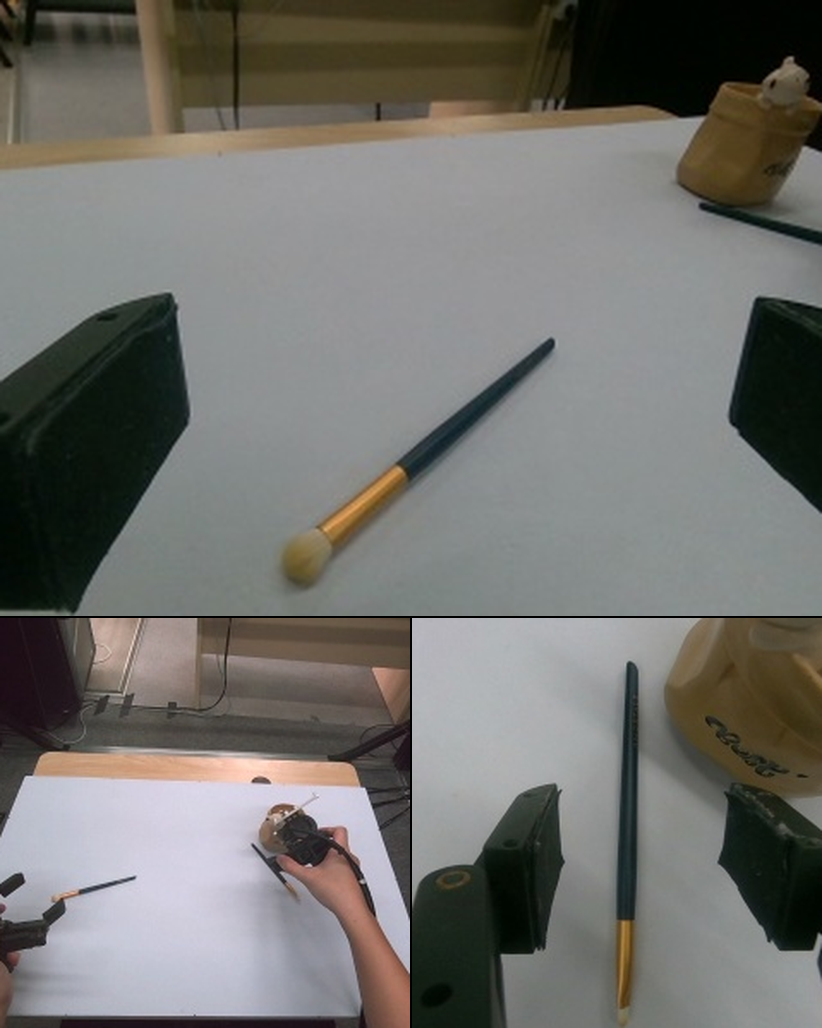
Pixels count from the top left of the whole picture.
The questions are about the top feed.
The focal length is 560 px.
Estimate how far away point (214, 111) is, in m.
1.498
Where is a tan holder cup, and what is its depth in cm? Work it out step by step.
Pixel: (748, 142)
Opposite edges: (709, 107), (796, 155)
Apparent size = sqrt((796 - 709)^2 + (155 - 107)^2) = 99 px
Actual size: about 7.3 cm
Depth = focal length * actual size / apparent size = 560 * 7.3 / 99 = 41.3 cm
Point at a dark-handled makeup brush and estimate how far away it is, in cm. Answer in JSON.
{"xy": [422, 457], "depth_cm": 18.9}
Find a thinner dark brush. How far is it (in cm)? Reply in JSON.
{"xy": [812, 235], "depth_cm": 39.3}
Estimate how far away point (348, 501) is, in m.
0.174
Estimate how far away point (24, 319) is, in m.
0.229
